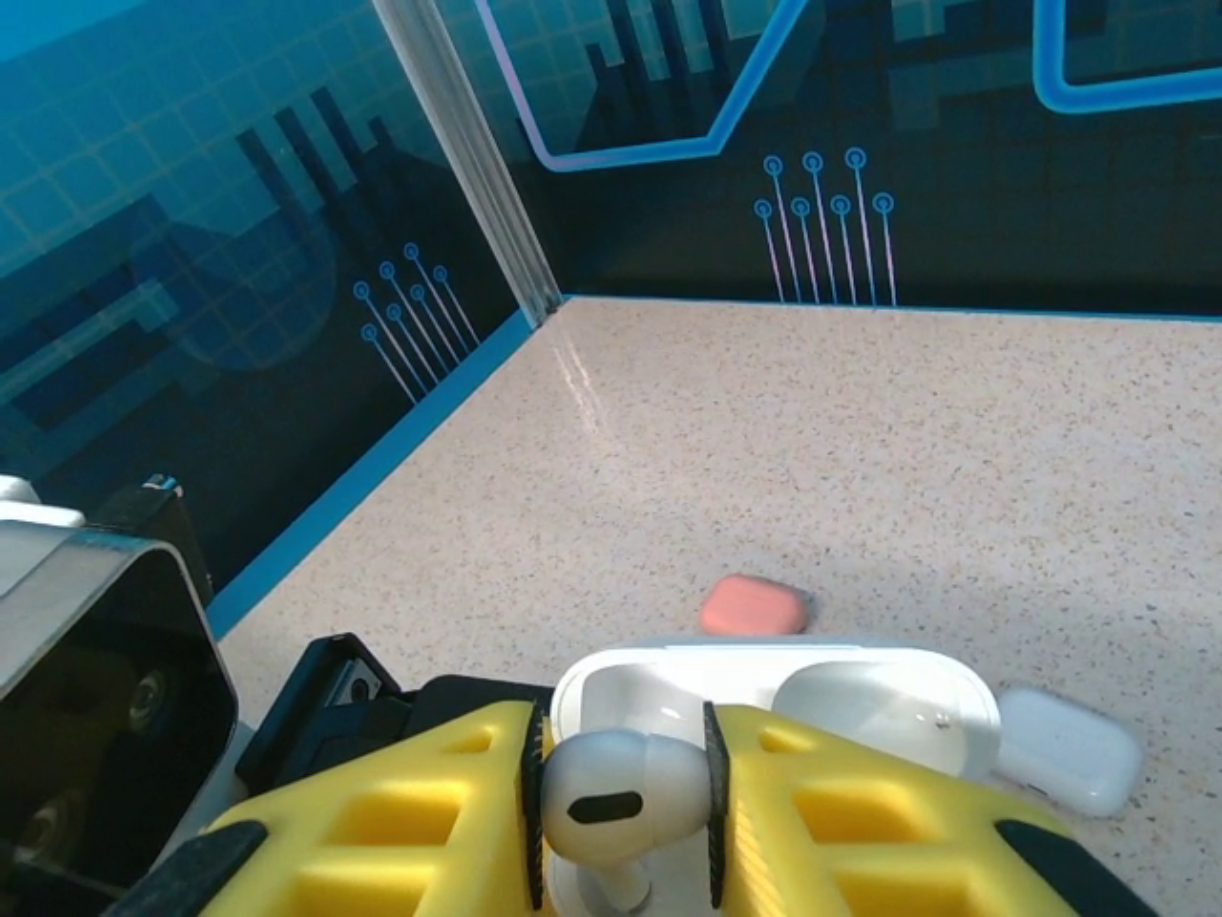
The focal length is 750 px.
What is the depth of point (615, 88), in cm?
68.3
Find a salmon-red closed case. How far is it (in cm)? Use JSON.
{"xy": [755, 606], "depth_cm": 43.7}
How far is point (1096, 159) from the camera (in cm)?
50.5
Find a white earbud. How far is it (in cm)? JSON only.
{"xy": [621, 788], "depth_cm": 8.2}
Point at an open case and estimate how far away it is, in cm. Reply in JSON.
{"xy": [841, 688], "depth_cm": 9.9}
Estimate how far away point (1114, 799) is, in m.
0.312
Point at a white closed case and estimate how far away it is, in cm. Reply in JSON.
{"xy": [1070, 746], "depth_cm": 32.5}
